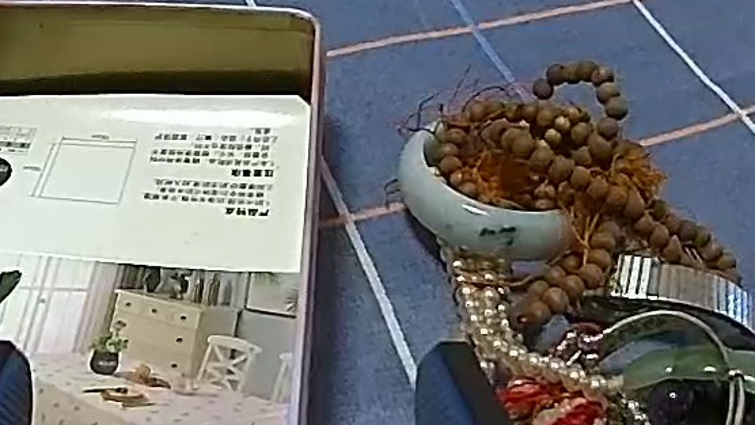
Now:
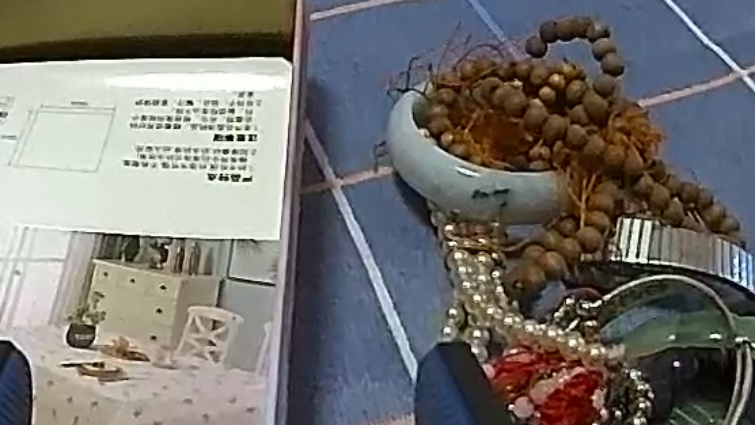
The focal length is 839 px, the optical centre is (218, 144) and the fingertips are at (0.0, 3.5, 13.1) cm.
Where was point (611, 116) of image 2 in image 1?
[614, 157]
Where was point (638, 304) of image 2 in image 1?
[637, 338]
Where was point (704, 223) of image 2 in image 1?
[701, 260]
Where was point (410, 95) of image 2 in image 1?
[421, 135]
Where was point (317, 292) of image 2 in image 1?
[331, 324]
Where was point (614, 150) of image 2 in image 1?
[616, 190]
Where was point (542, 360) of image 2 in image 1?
[545, 391]
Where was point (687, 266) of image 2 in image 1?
[684, 302]
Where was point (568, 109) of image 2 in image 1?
[574, 150]
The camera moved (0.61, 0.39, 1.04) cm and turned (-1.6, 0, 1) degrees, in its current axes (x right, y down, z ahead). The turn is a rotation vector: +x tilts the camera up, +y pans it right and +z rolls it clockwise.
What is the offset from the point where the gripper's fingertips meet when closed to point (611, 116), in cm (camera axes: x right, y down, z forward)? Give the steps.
Same point in image 1: (614, 157)
Lens distortion: too large to triangulate
Depth by eye ~ 23.6 cm
Right of the camera ~ 12.0 cm
Down from the camera ~ -0.9 cm
Offset = (right, down, depth) - fingertips = (12.0, -0.9, 23.6) - (0.0, 3.5, 13.1) = (12.0, -4.4, 10.5) cm
Would the fingertips close on that exact spot? no
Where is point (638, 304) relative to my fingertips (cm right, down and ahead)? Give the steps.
Same point in image 1: (637, 338)
Lens distortion: too large to triangulate
Depth by eye ~ 20.9 cm
Right of the camera ~ 11.7 cm
Down from the camera ~ 4.5 cm
Offset = (right, down, depth) - fingertips = (11.7, 4.5, 20.9) - (0.0, 3.5, 13.1) = (11.7, 1.0, 7.8) cm
Would the fingertips close on that exact spot? no
